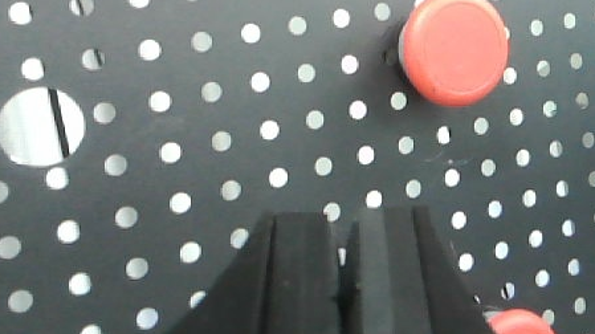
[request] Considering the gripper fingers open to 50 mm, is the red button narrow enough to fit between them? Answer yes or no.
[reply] yes
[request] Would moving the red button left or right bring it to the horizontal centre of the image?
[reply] left
